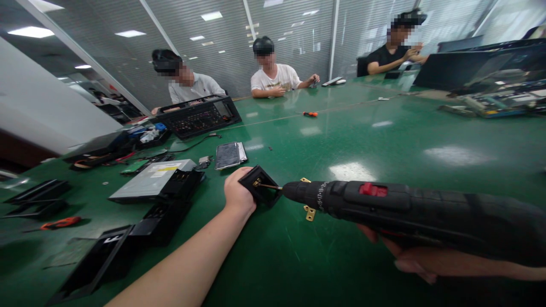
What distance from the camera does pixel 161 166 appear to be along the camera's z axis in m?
0.43

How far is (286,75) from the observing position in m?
1.38

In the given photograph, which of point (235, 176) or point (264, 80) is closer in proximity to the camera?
point (235, 176)

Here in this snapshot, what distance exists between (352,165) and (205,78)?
5.517 feet

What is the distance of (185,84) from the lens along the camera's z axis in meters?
1.14

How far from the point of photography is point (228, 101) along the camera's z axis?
0.69 m

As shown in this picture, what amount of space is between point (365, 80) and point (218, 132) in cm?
173.0

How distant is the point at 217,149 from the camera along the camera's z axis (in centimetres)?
48.6

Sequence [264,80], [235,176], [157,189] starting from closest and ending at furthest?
1. [235,176]
2. [157,189]
3. [264,80]

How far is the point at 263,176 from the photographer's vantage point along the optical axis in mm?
278

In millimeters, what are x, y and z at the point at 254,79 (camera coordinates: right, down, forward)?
(-203, -1051, 1338)

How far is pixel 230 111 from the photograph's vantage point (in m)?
0.77

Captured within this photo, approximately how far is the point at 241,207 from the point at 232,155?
0.26 metres

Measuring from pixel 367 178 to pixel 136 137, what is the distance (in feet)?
3.71

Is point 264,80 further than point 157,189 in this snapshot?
Yes

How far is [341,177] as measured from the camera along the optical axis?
0.31 meters

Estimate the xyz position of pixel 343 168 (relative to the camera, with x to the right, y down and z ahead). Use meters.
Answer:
(0.176, 0.036, 0.341)

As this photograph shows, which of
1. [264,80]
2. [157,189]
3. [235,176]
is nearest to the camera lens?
[235,176]

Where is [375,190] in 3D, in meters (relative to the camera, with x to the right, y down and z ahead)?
(0.085, 0.037, 0.113)

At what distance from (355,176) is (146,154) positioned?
0.85 metres

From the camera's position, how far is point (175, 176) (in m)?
0.34

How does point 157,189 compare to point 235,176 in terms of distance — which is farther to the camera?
point 157,189

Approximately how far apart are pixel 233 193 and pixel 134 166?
560 mm
